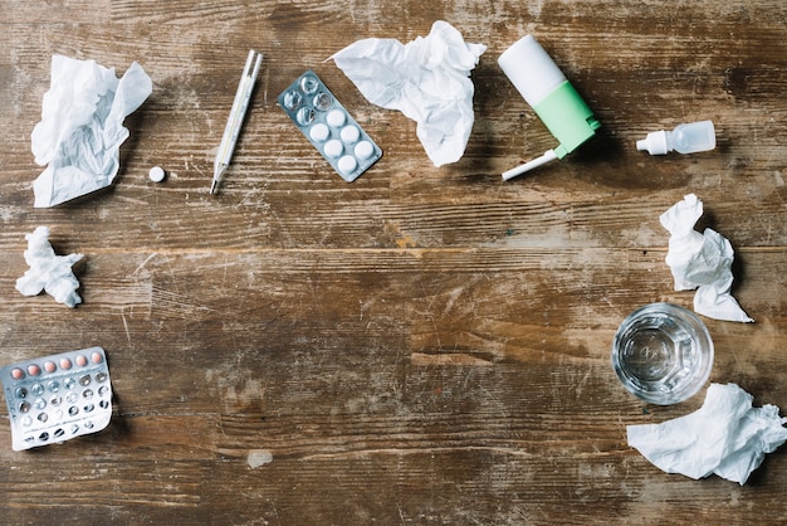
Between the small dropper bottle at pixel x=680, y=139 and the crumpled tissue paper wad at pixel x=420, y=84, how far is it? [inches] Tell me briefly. About 8.5 in apart.
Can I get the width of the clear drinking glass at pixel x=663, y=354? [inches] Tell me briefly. About 3.2 in across.
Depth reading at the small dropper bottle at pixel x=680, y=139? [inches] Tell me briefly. About 32.2 in from the camera.
